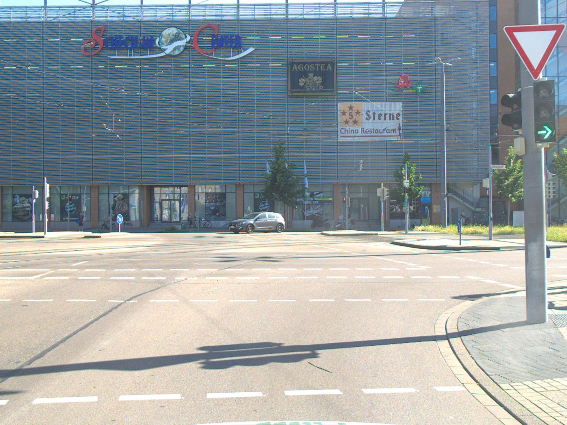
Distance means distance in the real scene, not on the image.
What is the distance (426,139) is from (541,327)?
5701cm

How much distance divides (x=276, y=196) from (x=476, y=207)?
2211 centimetres

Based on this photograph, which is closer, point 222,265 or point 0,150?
point 222,265

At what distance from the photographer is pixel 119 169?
2457 inches

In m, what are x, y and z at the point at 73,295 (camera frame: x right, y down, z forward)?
(-3.70, 1.40, 10.03)

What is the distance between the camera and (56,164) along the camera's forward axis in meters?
62.3

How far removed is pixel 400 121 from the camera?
6242 centimetres

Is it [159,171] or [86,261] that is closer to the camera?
[86,261]

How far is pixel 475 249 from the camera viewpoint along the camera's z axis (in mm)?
22291

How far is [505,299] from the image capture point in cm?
1024

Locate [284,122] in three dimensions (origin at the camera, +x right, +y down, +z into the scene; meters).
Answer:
(0.06, -9.41, 62.77)

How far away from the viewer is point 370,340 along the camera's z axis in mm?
7041

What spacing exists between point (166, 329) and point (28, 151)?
6140 cm

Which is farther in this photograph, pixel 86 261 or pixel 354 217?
pixel 354 217

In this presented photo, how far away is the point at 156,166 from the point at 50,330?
186 feet

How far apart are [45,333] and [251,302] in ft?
11.7

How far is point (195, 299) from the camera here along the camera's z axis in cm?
990

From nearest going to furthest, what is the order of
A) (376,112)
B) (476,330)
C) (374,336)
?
(374,336), (476,330), (376,112)

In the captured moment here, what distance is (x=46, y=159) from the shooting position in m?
62.2

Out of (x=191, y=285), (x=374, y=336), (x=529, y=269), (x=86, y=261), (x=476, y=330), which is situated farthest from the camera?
(x=86, y=261)

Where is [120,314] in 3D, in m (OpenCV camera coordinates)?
(-2.41, 1.44, 8.42)

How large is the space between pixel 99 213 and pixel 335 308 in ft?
189

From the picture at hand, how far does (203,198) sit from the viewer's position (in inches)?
2484
